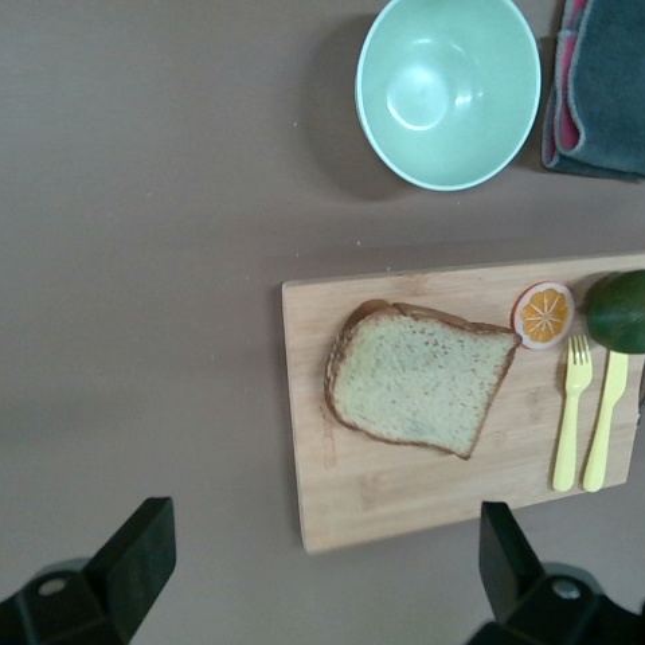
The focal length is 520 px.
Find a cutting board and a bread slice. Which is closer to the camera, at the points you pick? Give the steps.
Cutting board: pixel (367, 489), depth ≈ 44.3 cm
Bread slice: pixel (414, 375), depth ≈ 40.0 cm
Comparison: 40.0 < 44.3
Closer to the camera: bread slice
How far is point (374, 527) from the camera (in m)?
0.458
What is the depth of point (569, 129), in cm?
37.1
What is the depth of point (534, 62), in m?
0.321
